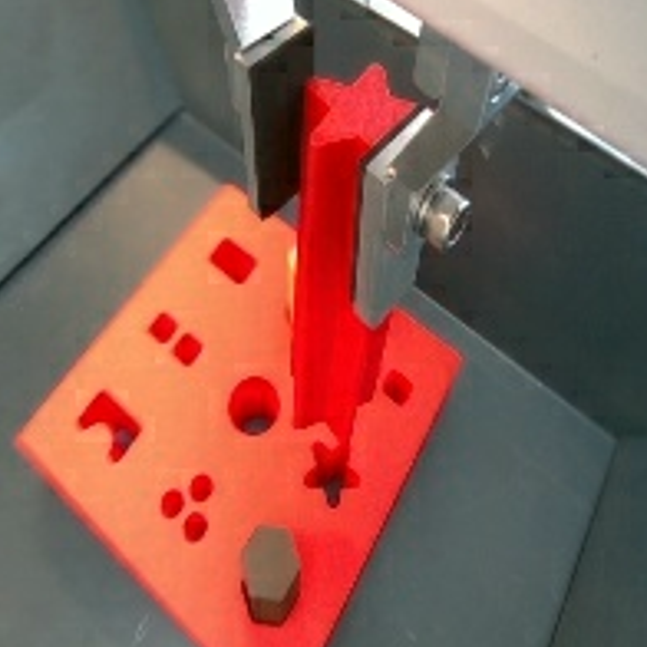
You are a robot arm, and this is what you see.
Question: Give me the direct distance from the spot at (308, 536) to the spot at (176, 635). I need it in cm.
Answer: ~10.9 cm

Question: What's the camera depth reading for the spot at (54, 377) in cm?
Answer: ~41.9 cm

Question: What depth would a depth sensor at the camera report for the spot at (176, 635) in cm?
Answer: ~34.5 cm

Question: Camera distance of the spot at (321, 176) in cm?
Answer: ~13.7 cm

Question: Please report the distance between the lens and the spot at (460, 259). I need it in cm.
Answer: ~44.2 cm

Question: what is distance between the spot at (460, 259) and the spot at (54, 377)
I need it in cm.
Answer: ~34.9 cm

